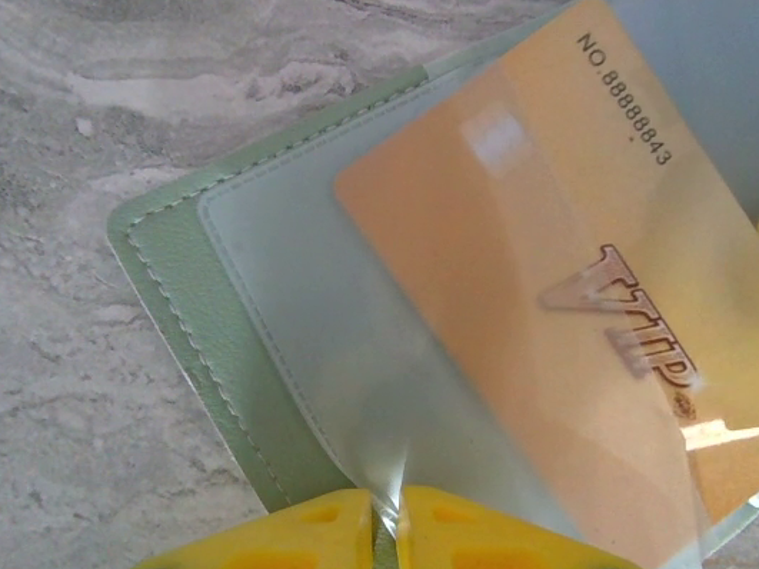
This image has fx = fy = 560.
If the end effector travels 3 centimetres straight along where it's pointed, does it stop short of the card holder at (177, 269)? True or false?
false

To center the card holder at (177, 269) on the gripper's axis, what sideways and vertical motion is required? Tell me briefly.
The offset is 3 centimetres left and 4 centimetres up.

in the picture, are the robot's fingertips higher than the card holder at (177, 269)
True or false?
False.

